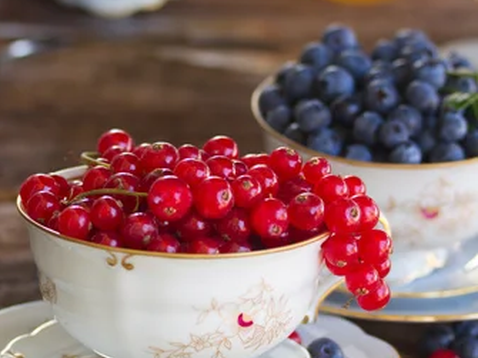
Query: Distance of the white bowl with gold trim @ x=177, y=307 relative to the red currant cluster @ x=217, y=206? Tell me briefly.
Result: They're about 0.033 meters apart.
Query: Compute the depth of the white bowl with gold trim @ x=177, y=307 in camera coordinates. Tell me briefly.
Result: Close to 0.582 meters.
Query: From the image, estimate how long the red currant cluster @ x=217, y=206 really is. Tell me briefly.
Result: About 0.106 meters, I think.
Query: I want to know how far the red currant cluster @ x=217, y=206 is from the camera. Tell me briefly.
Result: The red currant cluster @ x=217, y=206 sits about 0.574 meters away.
